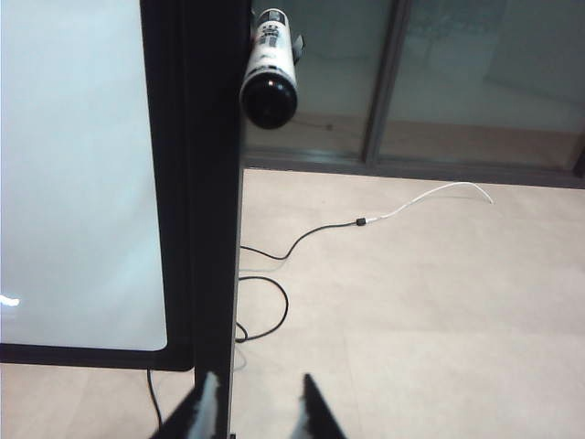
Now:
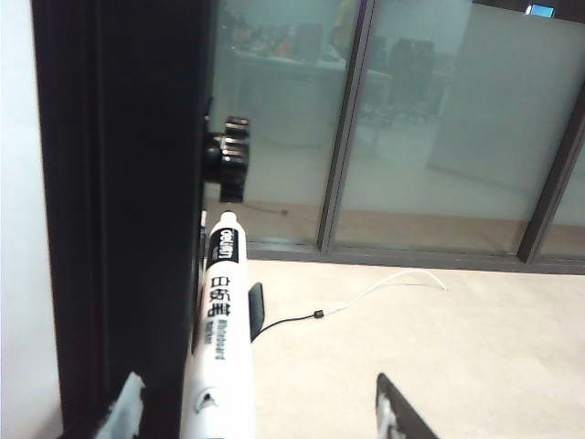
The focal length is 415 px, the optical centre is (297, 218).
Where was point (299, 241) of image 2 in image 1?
[343, 154]
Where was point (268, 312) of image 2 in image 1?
[312, 219]
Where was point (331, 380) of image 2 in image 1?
[370, 279]
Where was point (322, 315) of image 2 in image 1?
[364, 223]
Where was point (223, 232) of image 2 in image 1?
[272, 13]
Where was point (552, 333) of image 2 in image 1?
out of view
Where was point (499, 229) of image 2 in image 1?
[556, 142]
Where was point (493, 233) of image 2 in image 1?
[549, 147]
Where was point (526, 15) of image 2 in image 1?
out of view
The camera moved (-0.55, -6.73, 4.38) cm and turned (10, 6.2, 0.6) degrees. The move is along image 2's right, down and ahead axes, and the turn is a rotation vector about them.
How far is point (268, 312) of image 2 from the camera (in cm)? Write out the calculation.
In image 1: (312, 219)
Lens distortion: small
Corrected for the turn = (312, 219) rotated by (-10, -6.2, -0.6) degrees = (267, 292)
Parallax in y = 292 − 312 = -20 px
Pixels from centre = 292 − 218 = 74 px
Depth = (focal length × move down − pixels from centre × move ahead) / parallax = (415 × (-6.73) − 74 × 4.38) / (-20) = (-2792.95 − 324.12) / (-20) = -3117.07 / (-20) = 155.9 cm
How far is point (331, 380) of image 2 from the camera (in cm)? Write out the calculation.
In image 1: (370, 279)
Lens distortion: small
Corrected for the turn = (370, 279) rotated by (-10, -6.2, -0.6) degrees = (327, 354)
Parallax in y = 354 − 380 = -26 px
Pixels from centre = 354 − 218 = 136 px
Depth = (focal length × move down − pixels from centre × move ahead) / parallax = (415 × (-6.73) − 136 × 4.38) / (-26) = (-2792.95 − 595.68) / (-26) = -3388.63 / (-26) = 130.3 cm
